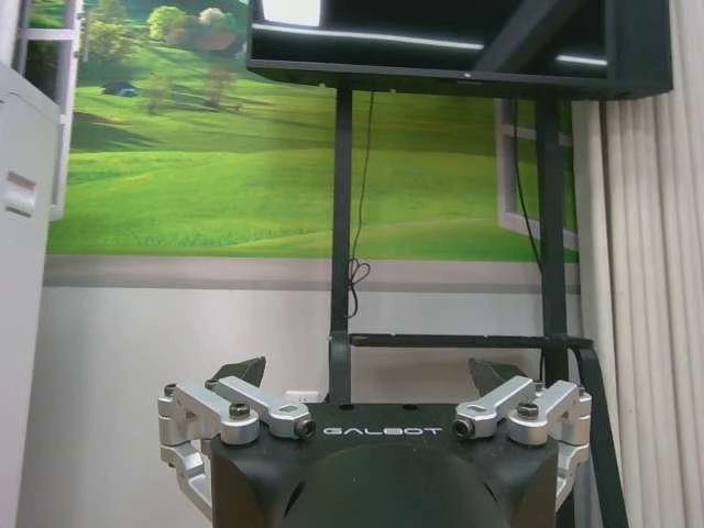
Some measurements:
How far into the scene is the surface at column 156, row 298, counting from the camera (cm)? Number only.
111.6
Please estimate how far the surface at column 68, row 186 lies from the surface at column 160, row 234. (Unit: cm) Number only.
28.2
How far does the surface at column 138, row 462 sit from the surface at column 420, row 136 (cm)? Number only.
112.5
